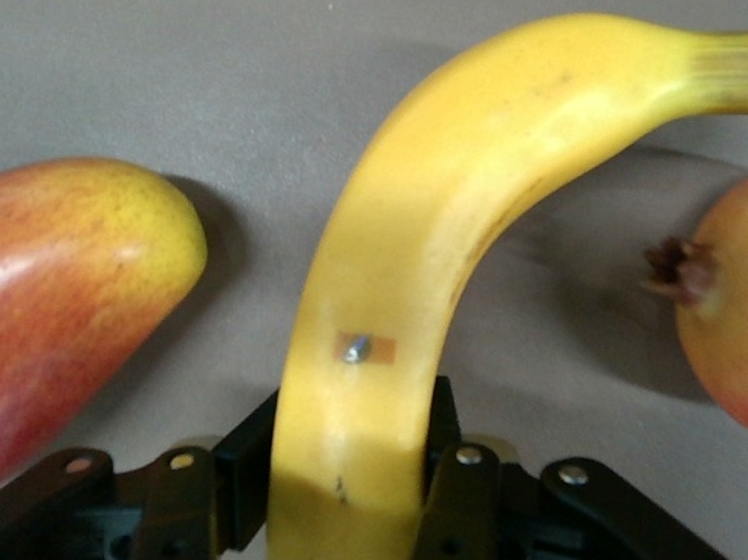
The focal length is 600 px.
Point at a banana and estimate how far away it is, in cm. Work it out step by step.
Pixel: (551, 97)
Edges: (271, 487), (666, 28)
Apparent span = sqrt((666 - 271)^2 + (487 - 28)^2) = 606 px
Physical span ≈ 12.6 cm
Distance from the camera = focal length * physical span / apparent span = 600 * 12.6 / 606 = 12.5 cm
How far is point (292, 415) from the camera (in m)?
0.12
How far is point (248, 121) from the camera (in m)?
0.19
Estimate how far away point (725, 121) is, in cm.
18.4
